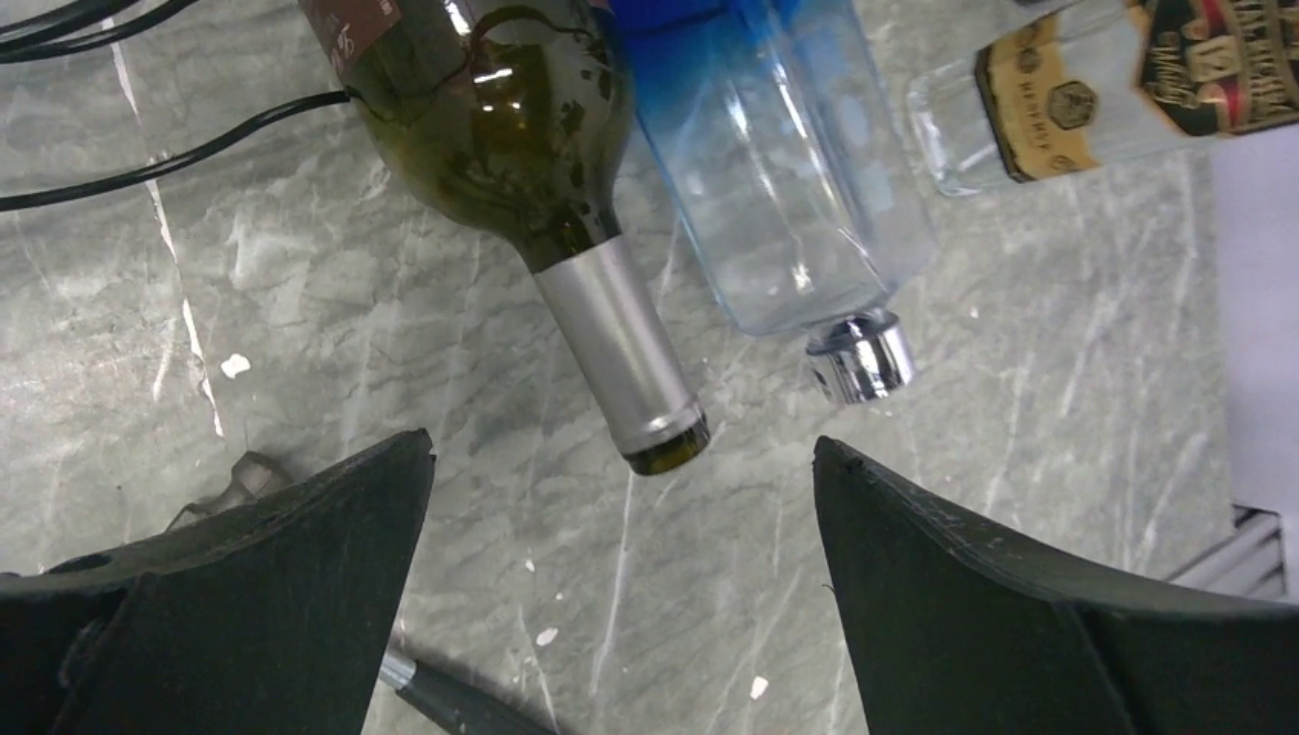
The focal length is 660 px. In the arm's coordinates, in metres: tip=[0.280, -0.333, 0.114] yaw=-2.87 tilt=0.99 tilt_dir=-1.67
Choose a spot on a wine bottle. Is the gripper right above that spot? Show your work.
Wine bottle: pixel (1125, 80)
Spot straight below the gripper: (497, 421)
Offset right in the picture ~ 0.199 m
Offset up in the picture ~ 0.126 m
Picture right, in the arm's axes = (cos(yaw), sin(yaw)) = (cos(-2.87), sin(-2.87)) = (-0.963, -0.268)
Picture up, in the arm's axes = (-sin(yaw), cos(yaw)) = (0.268, -0.963)
Move = offset right * picture right + offset up * picture up = 0.199 * (-0.963, -0.268) + 0.126 * (0.268, -0.963) = (-0.158, -0.175) m
Goal = tip + move = (0.280, -0.333) + (-0.158, -0.175) = (0.122, -0.508) m
Length of the move = sqrt((-0.158)**2 + (-0.175)**2) = 0.236 m
Lined up (within 0.02 m)? 0.236 >= 0.02, so no
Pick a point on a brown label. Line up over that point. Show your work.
Brown label: pixel (1039, 103)
Spot straight below the gripper: (497, 421)
Offset right in the picture ~ 0.200 m
Offset up in the picture ~ 0.129 m
Picture right, in the arm's axes = (cos(yaw), sin(yaw)) = (cos(-2.87), sin(-2.87)) = (-0.963, -0.268)
Picture up, in the arm's axes = (-sin(yaw), cos(yaw)) = (0.268, -0.963)
Move = offset right * picture right + offset up * picture up = 0.200 * (-0.963, -0.268) + 0.129 * (0.268, -0.963) = (-0.158, -0.178) m
Goal = tip + move = (0.280, -0.333) + (-0.158, -0.178) = (0.122, -0.511) m
Length of the move = sqrt((-0.158)**2 + (-0.178)**2) = 0.238 m
Lined up already (within 0.02 m)? 0.238 >= 0.02, so no
